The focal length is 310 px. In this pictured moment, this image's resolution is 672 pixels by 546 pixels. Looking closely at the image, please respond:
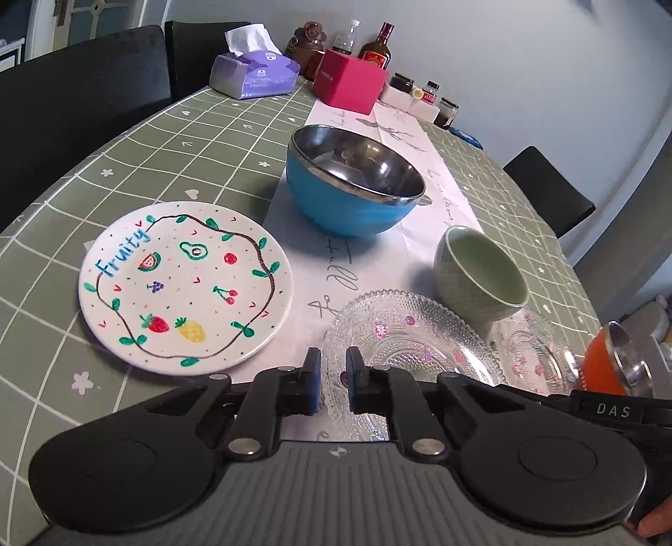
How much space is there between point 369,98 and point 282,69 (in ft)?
0.72

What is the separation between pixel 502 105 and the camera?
2.931ft

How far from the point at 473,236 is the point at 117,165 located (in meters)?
0.37

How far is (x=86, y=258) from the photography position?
159 millimetres

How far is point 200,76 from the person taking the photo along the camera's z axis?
19.08 inches

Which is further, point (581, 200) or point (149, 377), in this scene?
point (581, 200)

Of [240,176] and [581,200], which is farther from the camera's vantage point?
[581,200]

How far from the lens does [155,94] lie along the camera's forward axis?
1.221 feet

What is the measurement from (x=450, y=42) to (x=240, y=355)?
1105 mm

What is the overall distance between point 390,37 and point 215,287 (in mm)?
1006

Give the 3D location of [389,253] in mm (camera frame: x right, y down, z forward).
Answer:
(52, -26, 304)

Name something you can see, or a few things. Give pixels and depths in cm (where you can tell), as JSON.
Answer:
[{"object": "green bowl", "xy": [479, 273]}, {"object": "white runner", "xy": [336, 273], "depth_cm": 25.8}, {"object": "tissue box", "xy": [252, 76], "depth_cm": 45.2}, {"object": "pink box", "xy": [353, 82], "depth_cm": 58.4}, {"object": "tabletop", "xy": [189, 139], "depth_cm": 32.5}, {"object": "bottle", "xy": [376, 51], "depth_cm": 77.2}]

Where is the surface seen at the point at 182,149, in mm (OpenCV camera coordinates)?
(-177, -151, 306)

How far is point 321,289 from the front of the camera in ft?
0.79

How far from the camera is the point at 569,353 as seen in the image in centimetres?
31.1

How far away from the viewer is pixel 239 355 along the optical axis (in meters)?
0.17

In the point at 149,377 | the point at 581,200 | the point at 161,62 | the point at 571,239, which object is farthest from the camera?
the point at 571,239

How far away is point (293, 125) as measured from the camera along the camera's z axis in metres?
0.46
